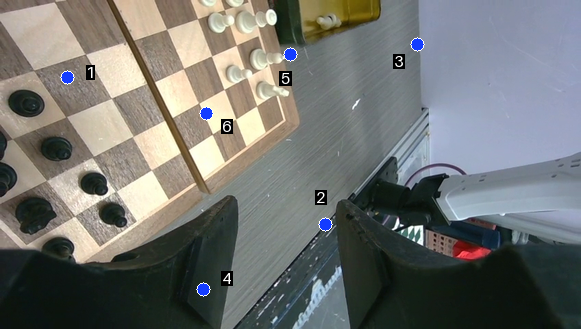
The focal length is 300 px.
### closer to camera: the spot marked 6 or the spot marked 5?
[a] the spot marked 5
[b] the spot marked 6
b

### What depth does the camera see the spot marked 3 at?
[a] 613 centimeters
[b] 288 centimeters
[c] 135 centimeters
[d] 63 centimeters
d

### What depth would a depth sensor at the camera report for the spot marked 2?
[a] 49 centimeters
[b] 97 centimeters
a

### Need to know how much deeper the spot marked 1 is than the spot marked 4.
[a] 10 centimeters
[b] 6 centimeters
a

